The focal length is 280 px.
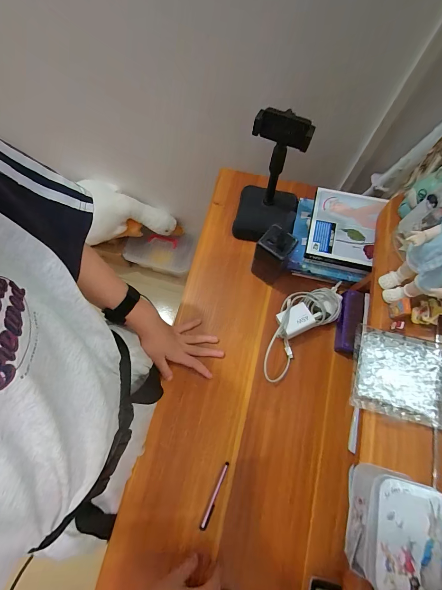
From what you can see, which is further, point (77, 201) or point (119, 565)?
point (119, 565)

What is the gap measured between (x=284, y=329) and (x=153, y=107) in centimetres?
42.4

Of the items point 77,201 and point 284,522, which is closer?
point 77,201

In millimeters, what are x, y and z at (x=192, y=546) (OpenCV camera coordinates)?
(-44, 385, 427)

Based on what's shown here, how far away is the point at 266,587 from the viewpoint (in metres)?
0.420

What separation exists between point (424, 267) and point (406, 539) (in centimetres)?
29.0

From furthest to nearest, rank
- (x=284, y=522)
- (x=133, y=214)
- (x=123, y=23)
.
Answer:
(x=133, y=214), (x=284, y=522), (x=123, y=23)

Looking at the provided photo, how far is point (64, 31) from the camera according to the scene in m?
0.367

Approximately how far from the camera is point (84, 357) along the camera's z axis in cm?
26.7

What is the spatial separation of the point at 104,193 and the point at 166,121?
720 mm

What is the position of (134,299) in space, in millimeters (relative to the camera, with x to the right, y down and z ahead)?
(-129, 7, 415)

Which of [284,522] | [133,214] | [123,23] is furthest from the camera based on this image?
[133,214]

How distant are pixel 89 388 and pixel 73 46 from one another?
1.561 ft

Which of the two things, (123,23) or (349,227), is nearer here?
(123,23)

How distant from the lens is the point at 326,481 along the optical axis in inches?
18.21

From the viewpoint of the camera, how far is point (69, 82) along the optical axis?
1.647 feet

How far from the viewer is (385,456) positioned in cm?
36.8

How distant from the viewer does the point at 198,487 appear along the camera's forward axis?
456 mm

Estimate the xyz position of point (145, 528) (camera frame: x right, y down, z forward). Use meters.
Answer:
(-0.116, 0.360, 0.430)

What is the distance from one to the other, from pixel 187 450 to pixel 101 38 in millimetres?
597

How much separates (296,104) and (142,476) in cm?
61.2

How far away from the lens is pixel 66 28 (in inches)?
14.25

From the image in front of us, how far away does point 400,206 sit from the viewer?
456mm
